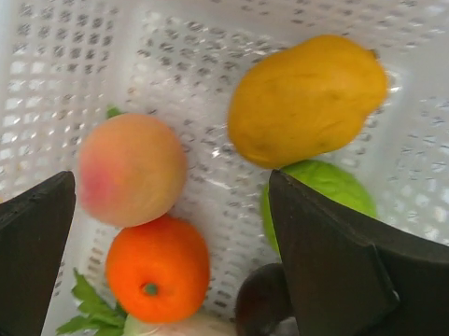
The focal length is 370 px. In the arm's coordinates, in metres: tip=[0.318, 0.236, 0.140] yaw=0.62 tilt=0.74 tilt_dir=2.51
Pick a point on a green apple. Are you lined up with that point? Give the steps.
Green apple: at (330, 181)
Going straight down, the gripper lands at: (220, 129)
Gap right in the picture ≈ 0.070 m
Gap up in the picture ≈ -0.017 m
Picture right, in the arm's axes = (cos(yaw), sin(yaw)) = (cos(0.62), sin(0.62)) = (0.814, 0.581)
Picture up, in the arm's axes = (-sin(yaw), cos(yaw)) = (-0.581, 0.814)
Move = gap right × picture right + gap up × picture up = 0.070 × (0.814, 0.581) + (-0.017) × (-0.581, 0.814) = (0.067, 0.027) m
Goal = tip + move = (0.318, 0.236) + (0.067, 0.027) = (0.385, 0.263) m
Distance to move = √(0.067² + 0.027²) = 0.072 m
Lined up (within 0.02 m)? 0.072 ≥ 0.02, so no
